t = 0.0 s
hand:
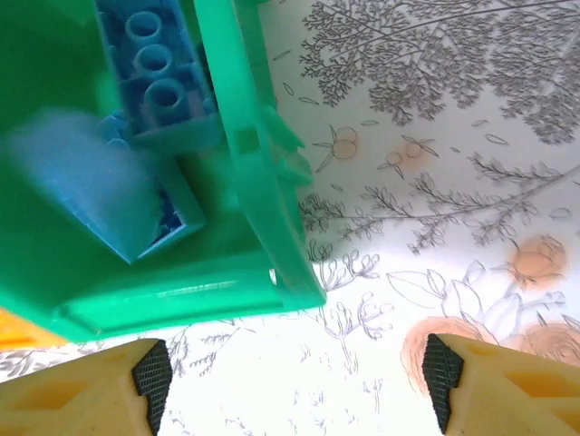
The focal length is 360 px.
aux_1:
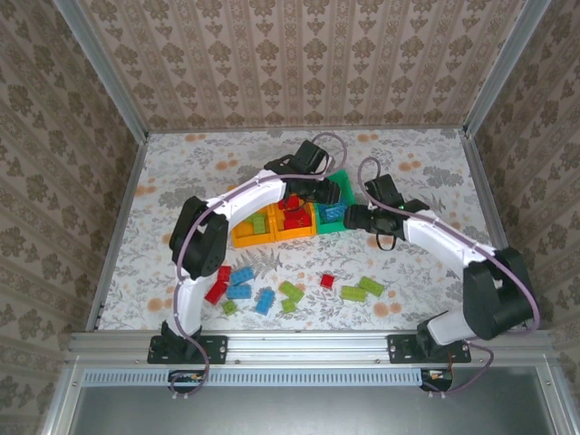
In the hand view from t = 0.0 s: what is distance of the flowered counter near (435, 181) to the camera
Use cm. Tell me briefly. It's about 15.3cm away.
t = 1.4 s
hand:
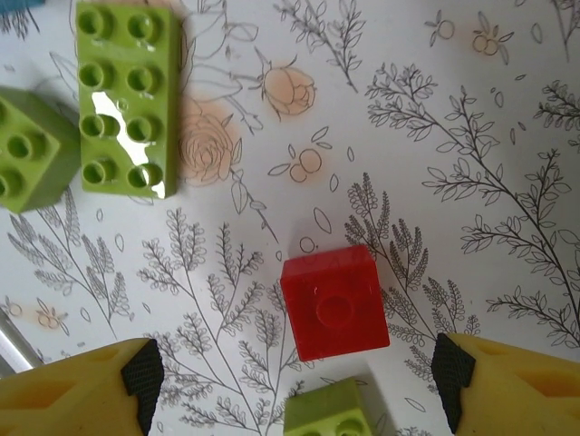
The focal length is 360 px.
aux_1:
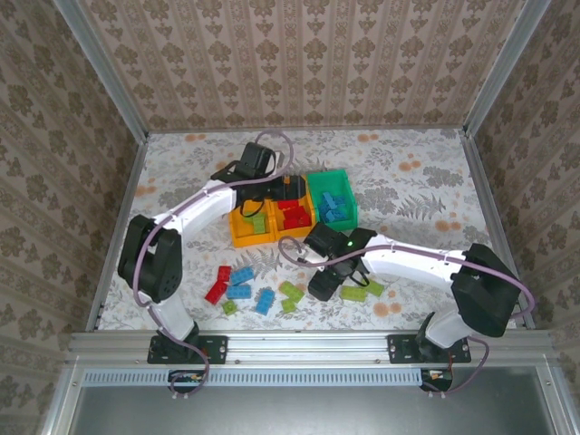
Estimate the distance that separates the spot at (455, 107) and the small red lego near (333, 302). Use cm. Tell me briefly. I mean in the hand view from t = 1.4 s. About 8.1cm, straight-line.
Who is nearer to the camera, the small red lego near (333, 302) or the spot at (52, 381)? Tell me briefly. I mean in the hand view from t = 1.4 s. The spot at (52, 381), it seems.
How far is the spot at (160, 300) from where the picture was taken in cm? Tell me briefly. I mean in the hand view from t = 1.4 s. I'd estimate 14.6cm.
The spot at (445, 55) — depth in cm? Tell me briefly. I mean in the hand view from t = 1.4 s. Looks like 12.2cm.
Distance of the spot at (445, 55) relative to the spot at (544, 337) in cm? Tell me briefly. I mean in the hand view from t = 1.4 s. roughly 11.8cm
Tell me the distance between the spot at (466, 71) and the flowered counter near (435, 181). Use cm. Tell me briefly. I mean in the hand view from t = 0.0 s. Around 4.9cm.
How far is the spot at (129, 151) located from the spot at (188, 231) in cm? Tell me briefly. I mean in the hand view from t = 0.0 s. Roughly 4.5cm.
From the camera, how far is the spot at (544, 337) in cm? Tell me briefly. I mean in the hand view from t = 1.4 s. Approximately 14.2cm.
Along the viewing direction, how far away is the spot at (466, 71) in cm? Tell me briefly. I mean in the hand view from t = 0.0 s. Maybe 15.0cm.
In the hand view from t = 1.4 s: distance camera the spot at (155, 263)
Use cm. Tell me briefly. Roughly 14.2cm.
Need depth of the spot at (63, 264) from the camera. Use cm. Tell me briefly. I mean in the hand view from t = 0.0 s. I'd estimate 14.4cm.
